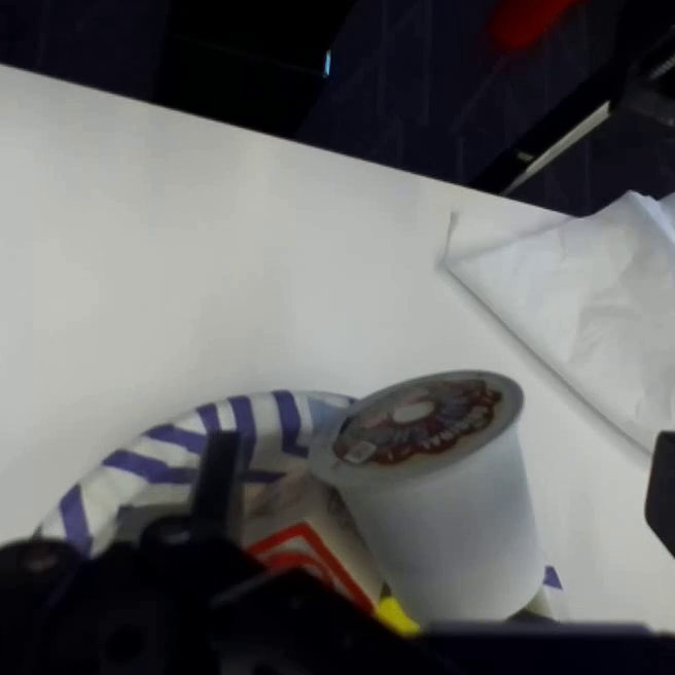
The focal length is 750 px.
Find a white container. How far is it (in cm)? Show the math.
Pixel: (422, 464)
Opposite edges: (349, 511), (527, 489)
Apparent size = √((527 − 349)² + (511 − 489)²) = 179 px
True size ≈ 4.0 cm
Distance from the camera = focal length × true size ÷ apparent size = 750 × 4.0 ÷ 179 = 16.8 cm
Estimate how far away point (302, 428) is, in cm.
19.7
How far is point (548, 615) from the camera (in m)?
0.204
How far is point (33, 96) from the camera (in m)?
0.221
